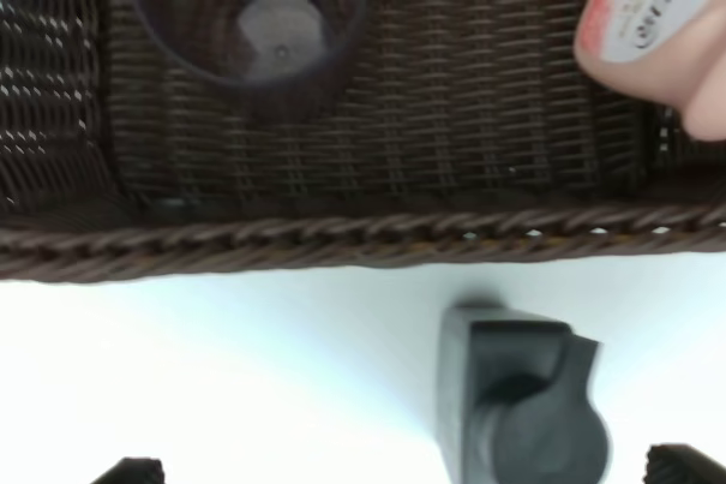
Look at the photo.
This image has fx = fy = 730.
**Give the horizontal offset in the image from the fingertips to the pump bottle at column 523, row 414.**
31 mm to the right

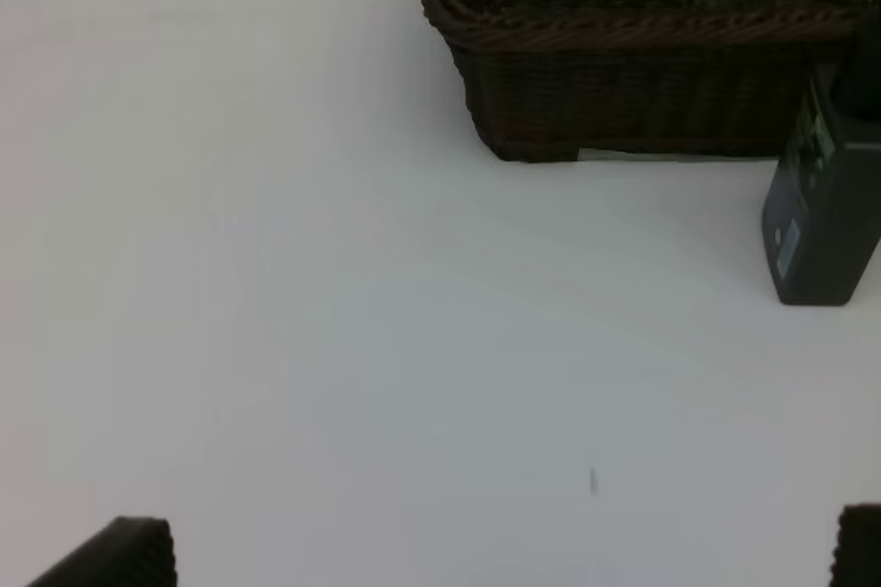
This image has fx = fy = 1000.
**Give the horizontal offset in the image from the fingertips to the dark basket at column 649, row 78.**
83 mm to the right

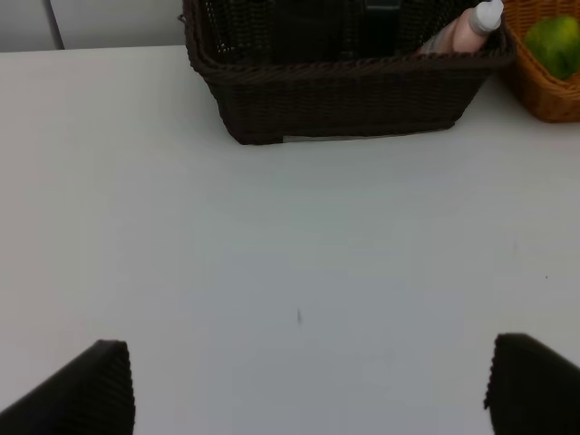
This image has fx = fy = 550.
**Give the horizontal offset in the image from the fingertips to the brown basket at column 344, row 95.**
44 mm to the right

